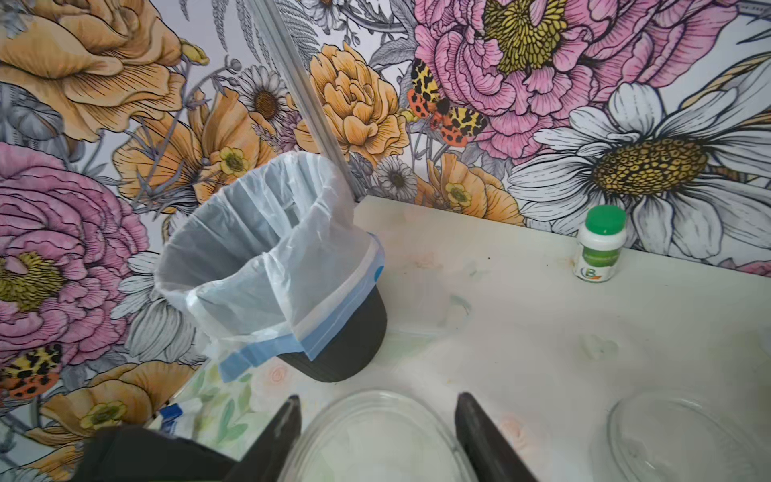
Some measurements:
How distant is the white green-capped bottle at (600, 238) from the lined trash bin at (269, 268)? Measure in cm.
39.8 cm

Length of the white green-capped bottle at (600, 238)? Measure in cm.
10.6 cm

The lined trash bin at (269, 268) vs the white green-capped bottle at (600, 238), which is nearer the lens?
the lined trash bin

